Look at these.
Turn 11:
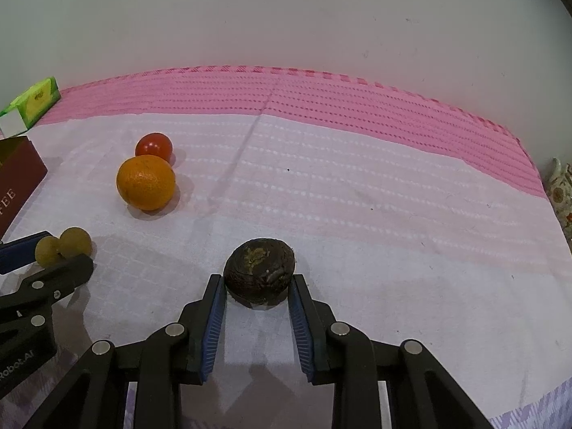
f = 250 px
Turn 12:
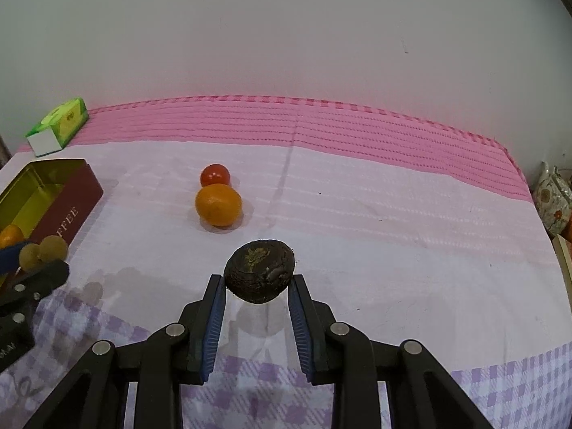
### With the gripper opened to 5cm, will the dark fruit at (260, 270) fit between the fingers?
Yep

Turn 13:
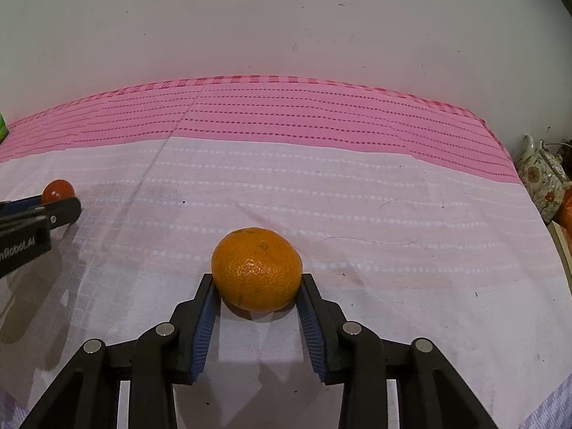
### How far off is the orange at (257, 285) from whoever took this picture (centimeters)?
10.1cm

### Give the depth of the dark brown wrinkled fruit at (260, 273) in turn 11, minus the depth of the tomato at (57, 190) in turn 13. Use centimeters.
-3.7cm

